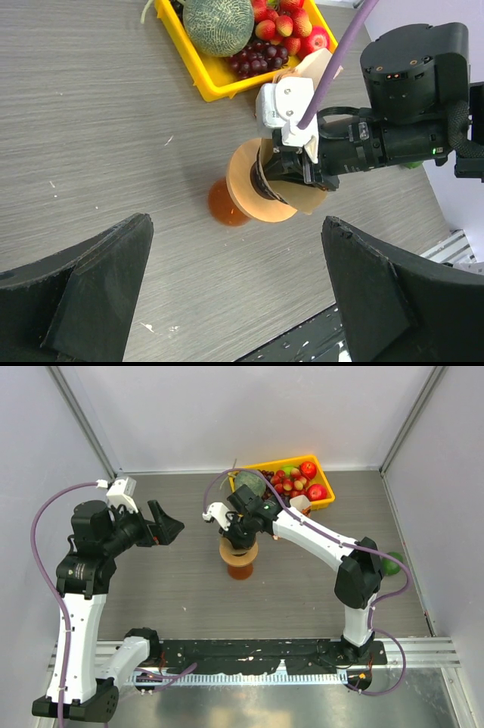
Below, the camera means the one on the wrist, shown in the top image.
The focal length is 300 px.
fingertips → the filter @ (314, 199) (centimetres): 24
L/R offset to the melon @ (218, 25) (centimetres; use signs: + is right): -3
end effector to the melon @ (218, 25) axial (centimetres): 40
